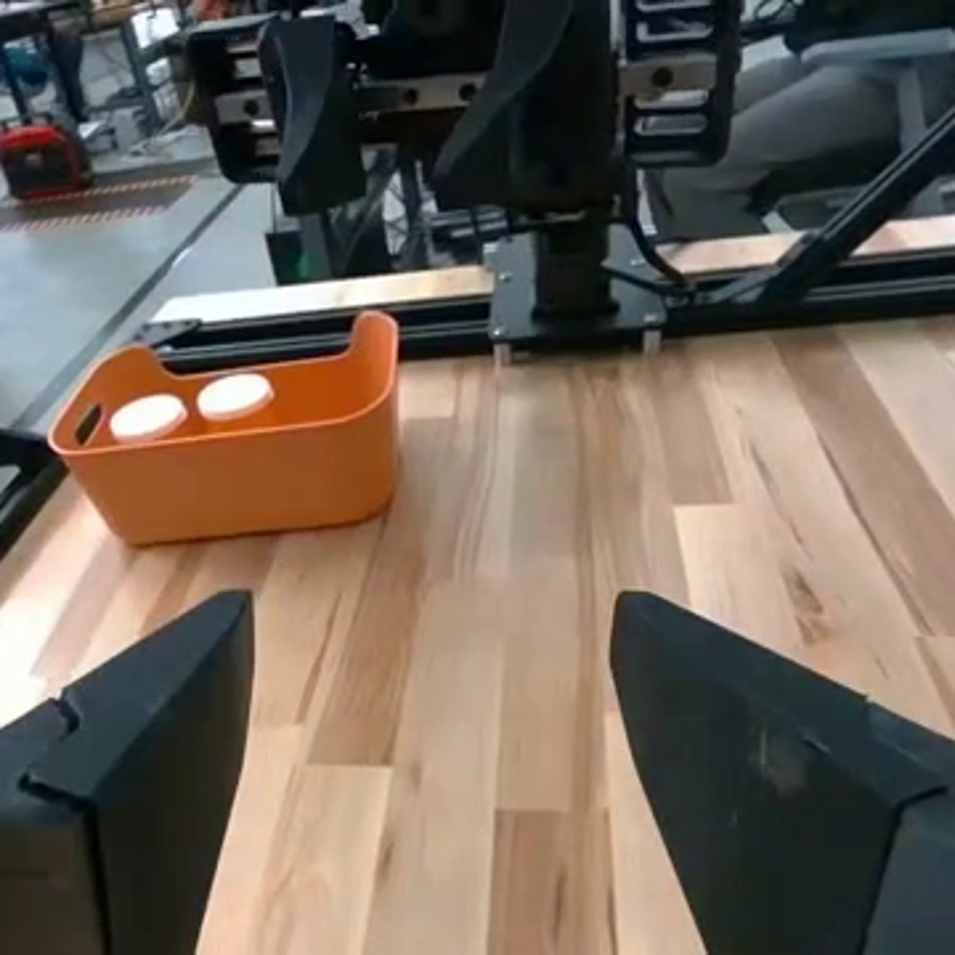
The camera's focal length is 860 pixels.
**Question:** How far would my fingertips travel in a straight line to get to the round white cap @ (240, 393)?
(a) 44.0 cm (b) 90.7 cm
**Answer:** (a)

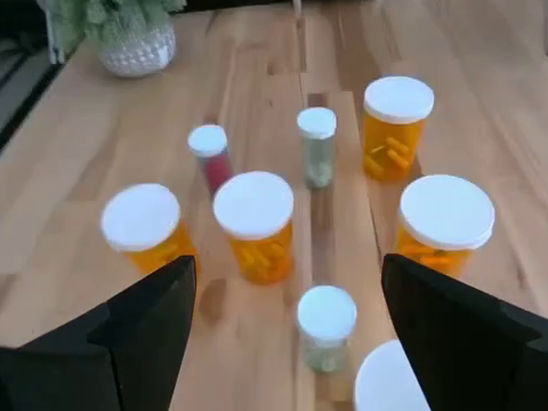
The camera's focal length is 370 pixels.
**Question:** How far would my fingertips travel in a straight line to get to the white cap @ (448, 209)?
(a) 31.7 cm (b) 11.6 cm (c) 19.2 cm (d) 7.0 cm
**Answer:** (b)

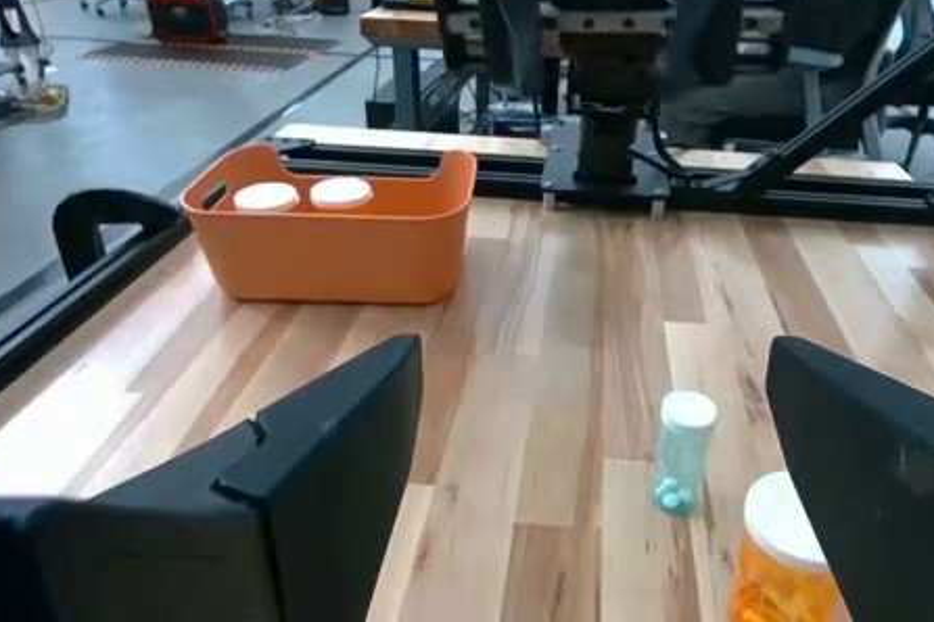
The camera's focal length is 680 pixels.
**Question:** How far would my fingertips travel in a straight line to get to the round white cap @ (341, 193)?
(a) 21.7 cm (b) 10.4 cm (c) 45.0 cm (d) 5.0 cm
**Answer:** (c)

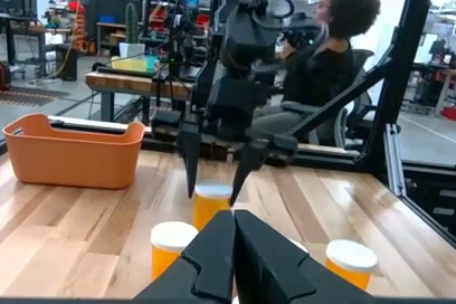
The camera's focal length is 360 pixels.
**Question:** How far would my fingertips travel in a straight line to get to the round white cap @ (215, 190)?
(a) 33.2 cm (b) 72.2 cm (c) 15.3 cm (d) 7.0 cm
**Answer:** (a)

